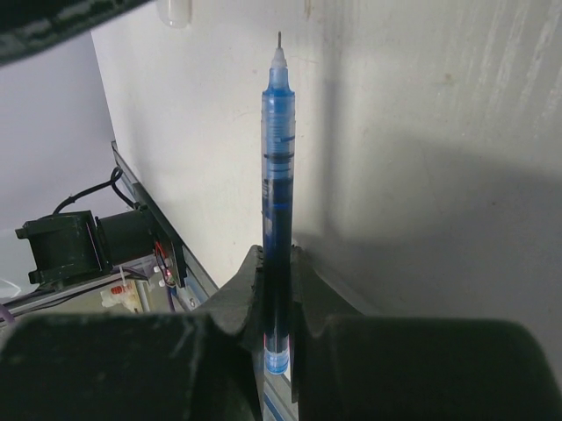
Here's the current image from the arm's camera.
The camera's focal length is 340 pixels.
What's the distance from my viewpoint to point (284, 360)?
14 centimetres
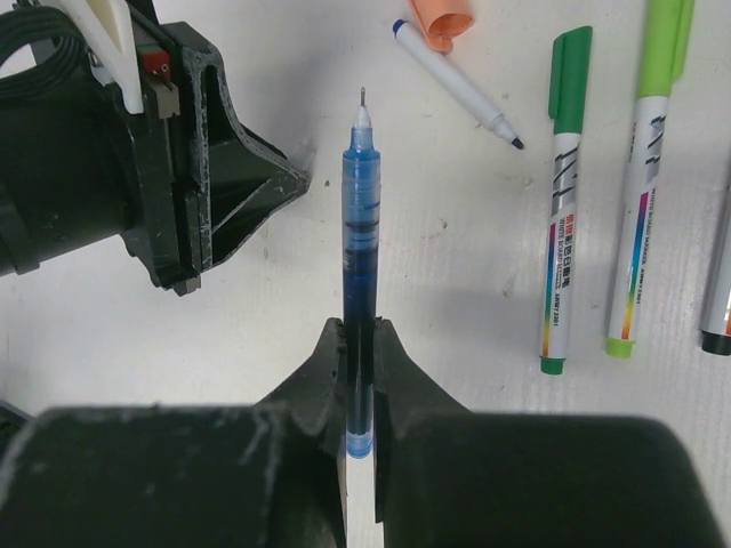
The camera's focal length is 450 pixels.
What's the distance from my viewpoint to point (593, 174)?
18 centimetres
